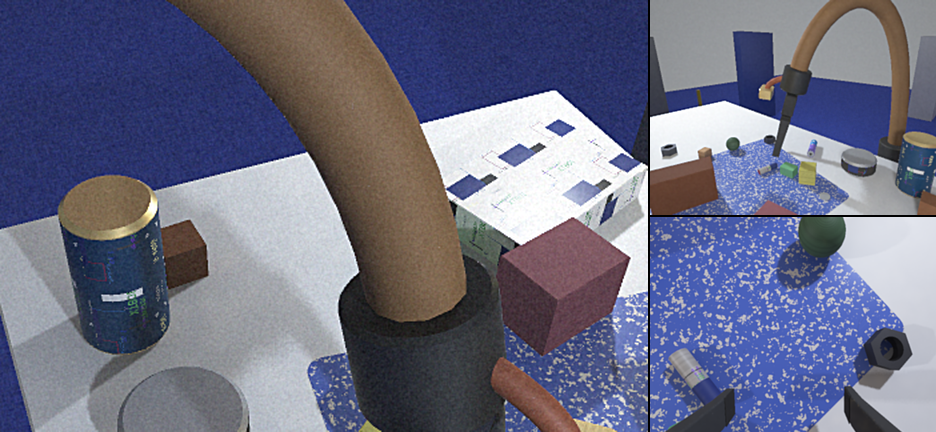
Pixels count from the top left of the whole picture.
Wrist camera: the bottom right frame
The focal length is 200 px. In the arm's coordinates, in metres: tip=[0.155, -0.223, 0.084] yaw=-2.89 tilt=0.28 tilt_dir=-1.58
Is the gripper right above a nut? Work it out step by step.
Nut: at (897, 347)
Spot straight below the gripper: (789, 394)
Error right in the image ≈ 0.095 m
Error up in the image ≈ 0.039 m
Image right, in the arm's axes = (cos(yaw), sin(yaw)) = (cos(-2.89), sin(-2.89)) = (-0.969, -0.249)
Image up, in the arm's axes = (-sin(yaw), cos(yaw)) = (0.249, -0.969)
Move = error right × image right + error up × image up = 0.095 × (-0.969, -0.249) + 0.039 × (0.249, -0.969) = (-0.082, -0.061) m
Target = tip + move = (0.155, -0.223) + (-0.082, -0.061) = (0.073, -0.284) m
Length of the move = √((-0.082)² + (-0.061)²) = 0.102 m
Lined up (within 0.02 m)? 0.102 ≥ 0.02, so no
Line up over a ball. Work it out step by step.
Ball: at (822, 231)
Spot straight below the gripper: (789, 394)
Error right in the image ≈ 0.025 m
Error up in the image ≈ 0.126 m
Image right, in the arm's axes = (cos(yaw), sin(yaw)) = (cos(-2.89), sin(-2.89)) = (-0.969, -0.249)
Image up, in the arm's axes = (-sin(yaw), cos(yaw)) = (0.249, -0.969)
Move = error right × image right + error up × image up = 0.025 × (-0.969, -0.249) + 0.126 × (0.249, -0.969) = (0.007, -0.128) m
Target = tip + move = (0.155, -0.223) + (0.007, -0.128) = (0.162, -0.351) m
Length of the move = √(0.007² + (-0.128)²) = 0.128 m
Lined up to begin with (within 0.02 m)? 0.128 ≥ 0.02, so no
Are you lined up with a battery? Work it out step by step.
Battery: at (694, 375)
Spot straight below the gripper: (789, 394)
Error right in the image ≈ -0.071 m
Error up in the image ≈ 0.018 m
Image right, in the arm's axes = (cos(yaw), sin(yaw)) = (cos(-2.89), sin(-2.89)) = (-0.969, -0.249)
Image up, in the arm's axes = (-sin(yaw), cos(yaw)) = (0.249, -0.969)
Move = error right × image right + error up × image up = -0.071 × (-0.969, -0.249) + 0.018 × (0.249, -0.969) = (0.073, 0.000) m
Target = tip + move = (0.155, -0.223) + (0.073, 0.000) = (0.228, -0.223) m
Length of the move = √(0.073² + 0.000²) = 0.073 m
Lined up (within 0.02 m)? 0.073 ≥ 0.02, so no
